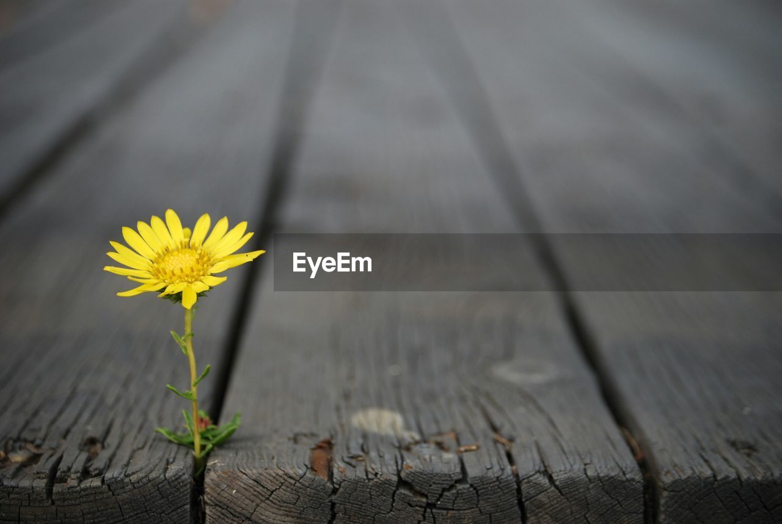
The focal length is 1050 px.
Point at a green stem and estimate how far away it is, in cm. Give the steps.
Location: (192, 380)
Edge pixels: (187, 309), (198, 464)
Span in pixels = sqrt((198 - 187)**2 + (464 - 309)**2) = 155 px
Real span ~ 4.8 cm
Depth = focal length * real span / span in pixels = 1050 * 4.8 / 155 = 32.5 cm
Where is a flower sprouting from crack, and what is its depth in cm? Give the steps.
Location: (186, 285)
Edge pixels: (171, 210), (201, 468)
Span in pixels = sqrt((201 - 171)**2 + (468 - 210)**2) = 260 px
Real span ~ 8.2 cm
Depth = focal length * real span / span in pixels = 1050 * 8.2 / 260 = 33.1 cm
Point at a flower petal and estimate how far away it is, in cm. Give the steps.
Location: (127, 271)
Edge pixels: (103, 268), (151, 275)
Span in pixels = sqrt((151 - 103)**2 + (275 - 268)**2) = 49 px
Real span ~ 1.5 cm
Depth = focal length * real span / span in pixels = 1050 * 1.5 / 49 = 32.1 cm
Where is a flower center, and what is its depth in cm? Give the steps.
Location: (181, 266)
Edge pixels: (153, 269), (209, 261)
Span in pixels = sqrt((209 - 153)**2 + (269 - 261)**2) = 57 px
Real span ~ 1.8 cm
Depth = focal length * real span / span in pixels = 1050 * 1.8 / 57 = 33.2 cm
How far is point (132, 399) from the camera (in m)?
0.372
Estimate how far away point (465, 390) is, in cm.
38.7
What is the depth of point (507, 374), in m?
0.399
